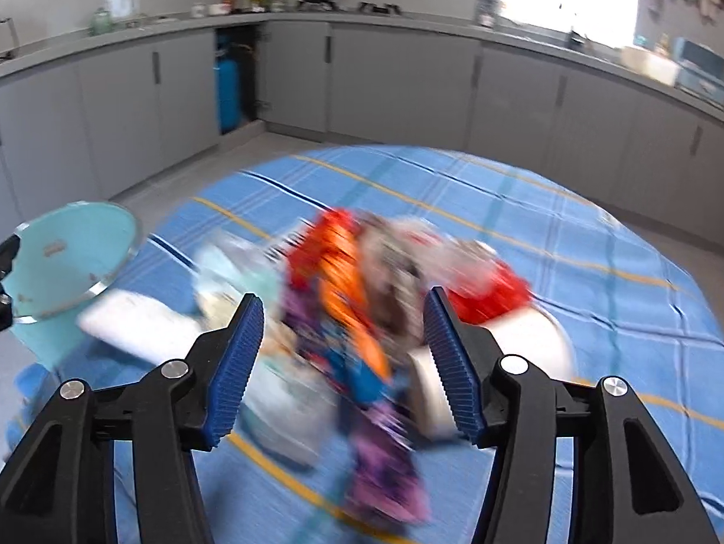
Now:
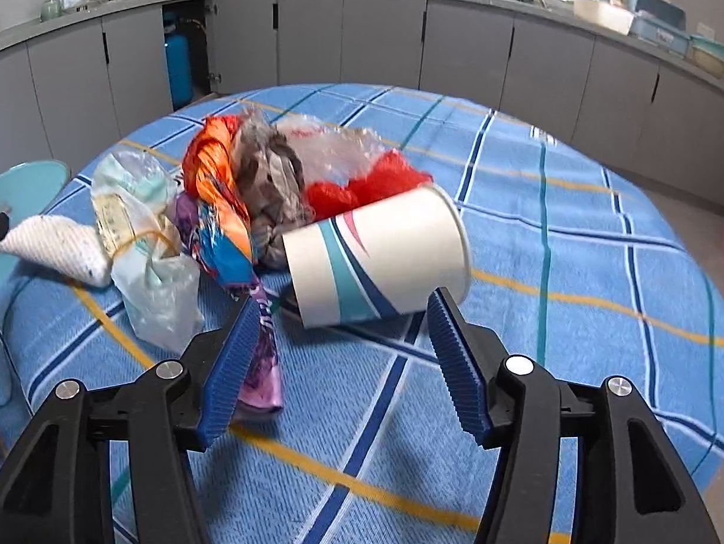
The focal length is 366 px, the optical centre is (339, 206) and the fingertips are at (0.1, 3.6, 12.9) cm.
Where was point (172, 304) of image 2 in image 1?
[312, 428]
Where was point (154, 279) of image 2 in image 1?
[289, 401]
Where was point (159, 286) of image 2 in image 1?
[295, 408]
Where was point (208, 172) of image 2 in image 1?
[339, 290]
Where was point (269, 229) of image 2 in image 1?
[390, 341]
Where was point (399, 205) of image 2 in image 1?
[510, 321]
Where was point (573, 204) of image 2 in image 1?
[637, 298]
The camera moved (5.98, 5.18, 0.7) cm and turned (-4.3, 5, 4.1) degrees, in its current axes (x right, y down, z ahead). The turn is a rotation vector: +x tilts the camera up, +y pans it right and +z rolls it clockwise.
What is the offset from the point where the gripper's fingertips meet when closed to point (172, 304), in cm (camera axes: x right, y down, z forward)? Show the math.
Same point in image 1: (312, 428)
Lens distortion: too large to triangulate
Estimated depth ≈ 15.4 cm
Right of the camera ≈ -7.8 cm
Down from the camera ≈ 4.6 cm
Offset = (right, down, depth) − fingertips = (-7.8, 4.6, 15.4) − (0.1, 3.6, 12.9) = (-7.9, 1.0, 2.5) cm
Would the fingertips close on that exact spot? no
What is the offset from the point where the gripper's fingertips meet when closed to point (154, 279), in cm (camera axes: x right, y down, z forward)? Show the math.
Same point in image 1: (289, 401)
Lens distortion: too large to triangulate
Estimated depth ≈ 15.5 cm
Right of the camera ≈ -8.8 cm
Down from the camera ≈ 3.5 cm
Offset = (right, down, depth) − fingertips = (-8.8, 3.5, 15.5) − (0.1, 3.6, 12.9) = (-8.9, -0.1, 2.6) cm
Would the fingertips close on that exact spot? no
